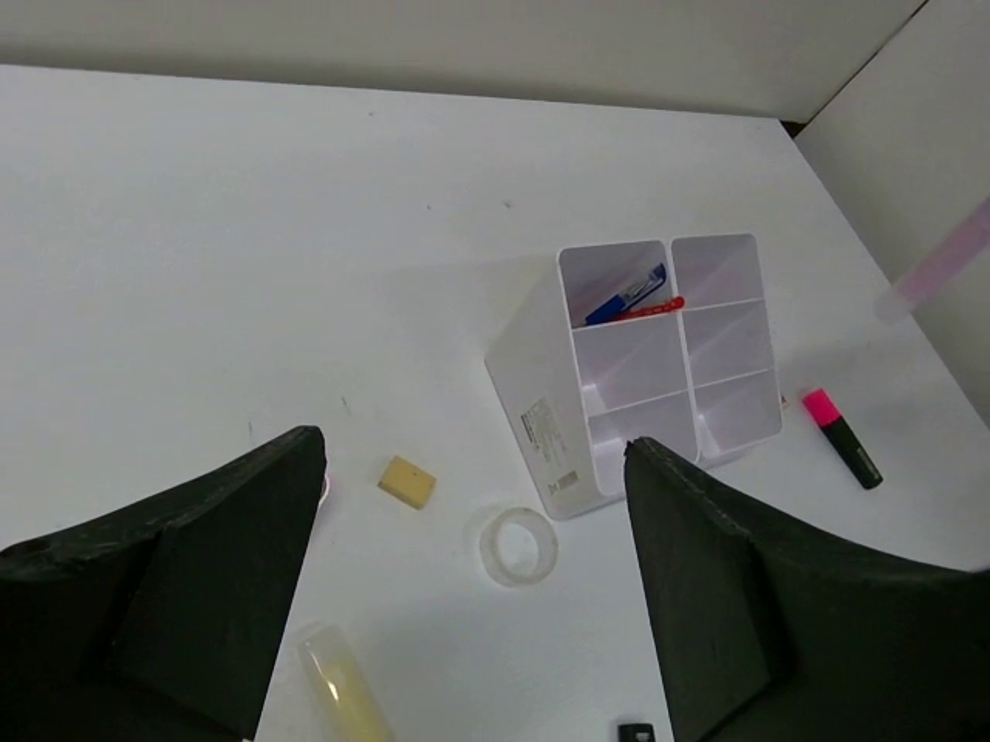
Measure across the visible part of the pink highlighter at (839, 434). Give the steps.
Physical size ≈ 10.5 cm
Edge pixels: (811, 392), (873, 486)
Apparent size = √((873 − 811)² + (486 − 392)²) = 113 px
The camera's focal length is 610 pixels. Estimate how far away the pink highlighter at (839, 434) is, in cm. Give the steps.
Depth = focal length × physical size / apparent size = 610 × 10.5 / 113 = 56.7 cm
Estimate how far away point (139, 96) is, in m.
0.471
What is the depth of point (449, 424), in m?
0.445
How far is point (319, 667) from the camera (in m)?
0.342
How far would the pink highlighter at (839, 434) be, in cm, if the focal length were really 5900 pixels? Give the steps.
Depth = focal length × physical size / apparent size = 5900 × 10.5 / 113 = 548.2 cm
